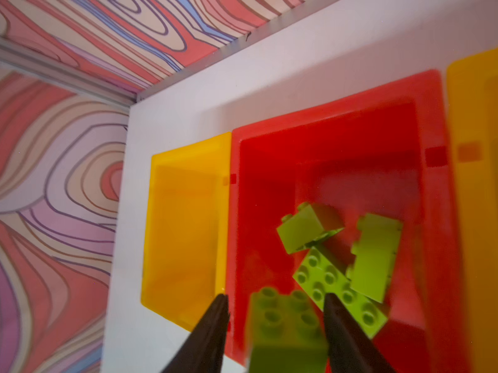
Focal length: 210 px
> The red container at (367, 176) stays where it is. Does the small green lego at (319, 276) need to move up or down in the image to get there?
Up.
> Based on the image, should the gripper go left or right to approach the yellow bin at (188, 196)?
Left.
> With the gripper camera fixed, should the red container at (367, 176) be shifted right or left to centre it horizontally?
Left.
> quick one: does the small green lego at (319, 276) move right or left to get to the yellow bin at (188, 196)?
Left.
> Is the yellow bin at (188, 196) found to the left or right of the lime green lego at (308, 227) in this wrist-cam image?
Left.
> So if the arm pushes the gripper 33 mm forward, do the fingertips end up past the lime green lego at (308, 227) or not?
Nope.
